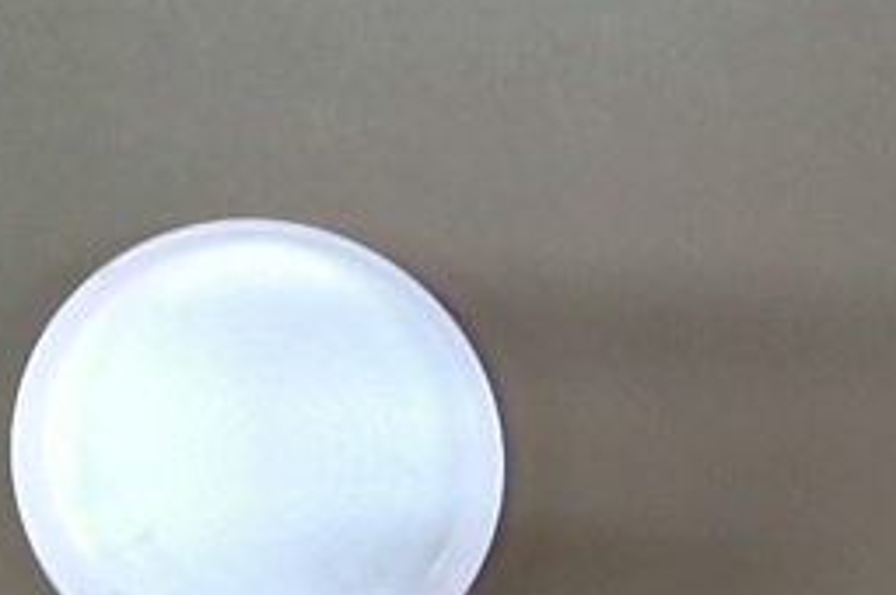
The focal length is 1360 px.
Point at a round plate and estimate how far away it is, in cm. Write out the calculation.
Position in the image: (253, 432)
Endpoints: (12, 458), (502, 458)
Size in the image = 502 - 12 = 490 px
Real size ~ 18.5 cm
Depth = focal length * real size / size in the image = 1360 * 18.5 / 490 = 51.3 cm
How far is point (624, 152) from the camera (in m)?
0.50
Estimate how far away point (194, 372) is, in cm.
51.6
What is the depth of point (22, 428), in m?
0.51
